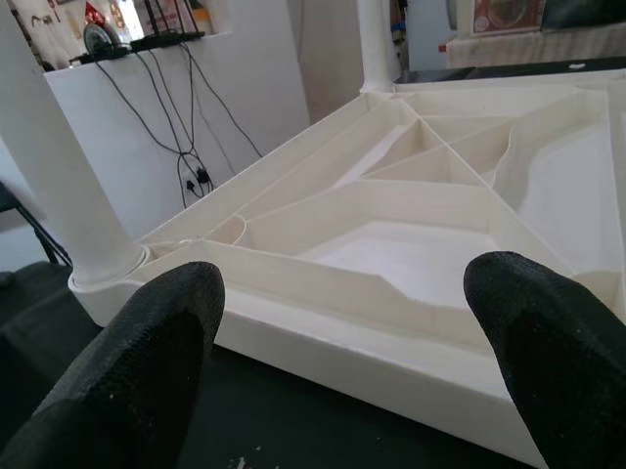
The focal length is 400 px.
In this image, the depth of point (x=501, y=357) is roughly 8.7 centimetres.
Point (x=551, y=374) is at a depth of 6.9 centimetres.
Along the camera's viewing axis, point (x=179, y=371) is 7.3 centimetres out.
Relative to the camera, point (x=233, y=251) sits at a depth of 22.9 centimetres.
